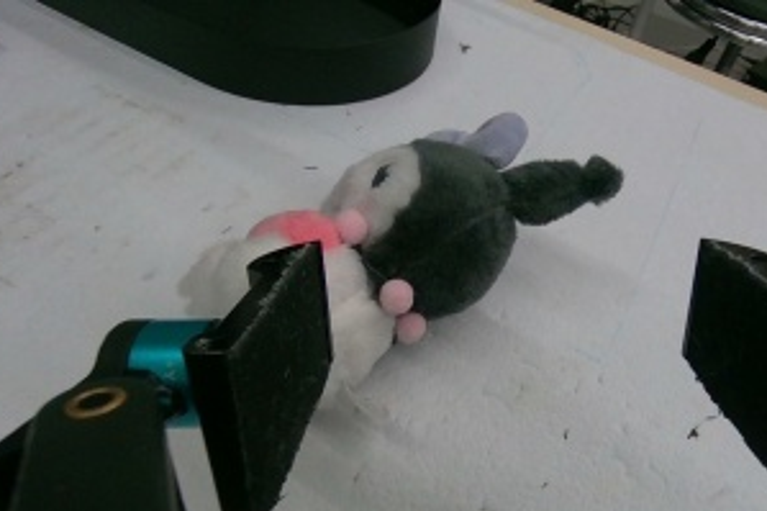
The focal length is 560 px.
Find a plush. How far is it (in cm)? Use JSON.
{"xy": [429, 204], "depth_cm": 15.6}
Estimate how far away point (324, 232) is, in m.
0.150
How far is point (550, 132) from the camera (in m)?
0.293
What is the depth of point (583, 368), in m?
0.199
